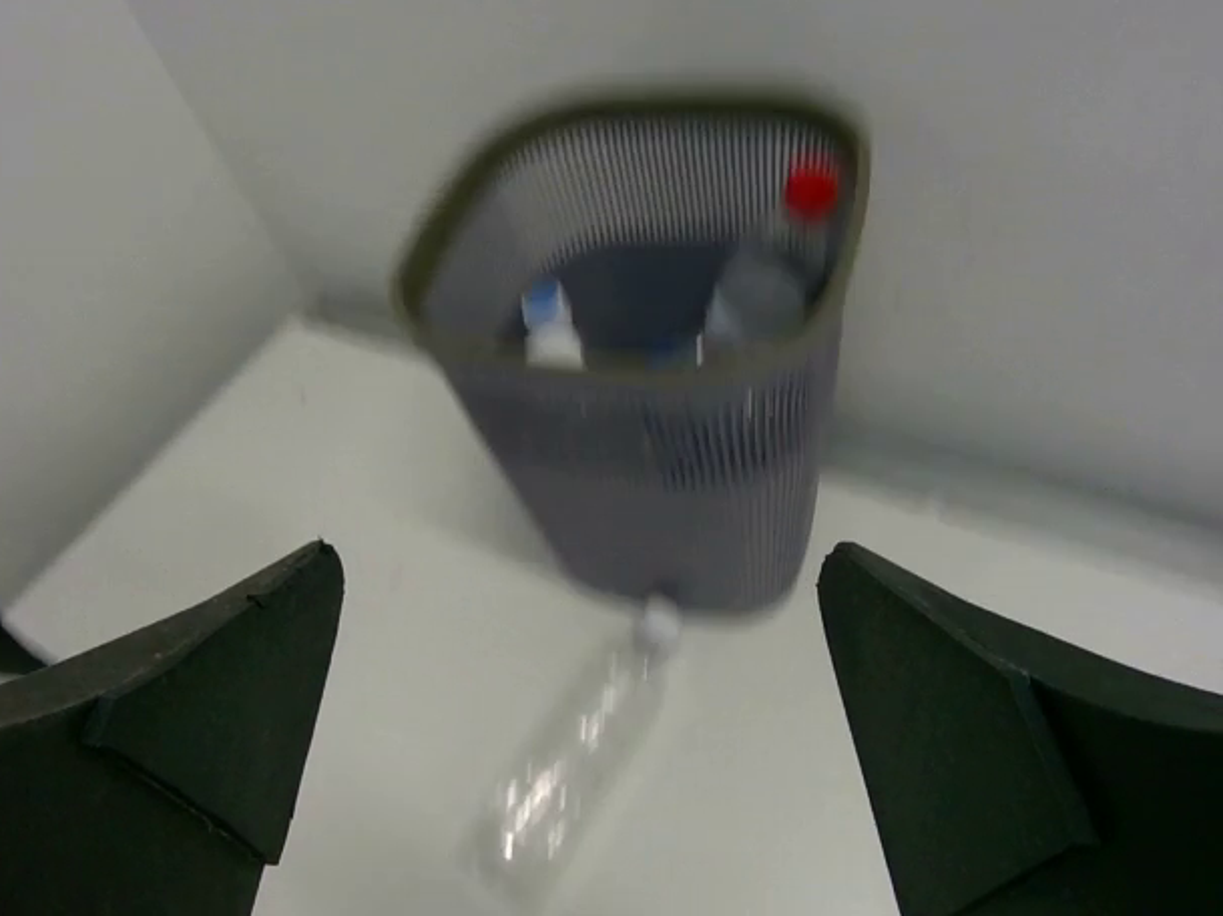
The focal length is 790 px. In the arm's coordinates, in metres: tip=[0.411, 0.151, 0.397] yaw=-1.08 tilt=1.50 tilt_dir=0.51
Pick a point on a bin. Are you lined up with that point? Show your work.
Bin: pixel (663, 475)
Where the gripper would land if lowered vertically: (746, 887)
Offset right in the picture ≈ -0.010 m
Offset up in the picture ≈ 0.179 m
Picture right, in the arm's axes = (cos(yaw), sin(yaw)) = (cos(-1.08), sin(-1.08)) = (0.471, -0.882)
Picture up, in the arm's axes = (-sin(yaw), cos(yaw)) = (0.882, 0.471)
Move = offset right × picture right + offset up × picture up = -0.010 × (0.471, -0.882) + 0.179 × (0.882, 0.471) = (0.153, 0.093) m
Goal = tip + move = (0.411, 0.151) + (0.153, 0.093) = (0.564, 0.244) m
Length of the move = √(0.153² + 0.093²) = 0.179 m
Lined up (within 0.02 m)? 0.179 ≥ 0.02, so no
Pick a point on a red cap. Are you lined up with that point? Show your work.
Red cap: pixel (810, 197)
Where the gripper would land if lowered vertically: (746, 887)
Offset right in the picture ≈ 0.096 m
Offset up in the picture ≈ 0.326 m
Picture right, in the arm's axes = (cos(yaw), sin(yaw)) = (cos(-1.08), sin(-1.08)) = (0.471, -0.882)
Picture up, in the arm's axes = (-sin(yaw), cos(yaw)) = (0.882, 0.471)
Move = offset right × picture right + offset up × picture up = 0.096 × (0.471, -0.882) + 0.326 × (0.882, 0.471) = (0.333, 0.069) m
Goal = tip + move = (0.411, 0.151) + (0.333, 0.069) = (0.744, 0.220) m
Length of the move = √(0.333² + 0.069²) = 0.340 m
Lined up (within 0.02 m)? 0.340 ≥ 0.02, so no
